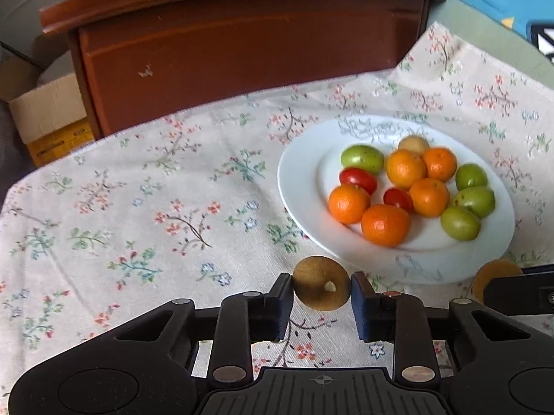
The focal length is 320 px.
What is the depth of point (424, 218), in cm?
23.9
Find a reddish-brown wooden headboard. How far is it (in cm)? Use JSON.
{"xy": [246, 33], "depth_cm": 29.5}
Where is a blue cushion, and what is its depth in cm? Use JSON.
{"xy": [539, 17], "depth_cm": 26.5}
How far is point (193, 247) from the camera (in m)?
0.209
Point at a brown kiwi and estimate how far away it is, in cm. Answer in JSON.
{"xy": [321, 283], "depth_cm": 14.4}
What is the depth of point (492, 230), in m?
0.228
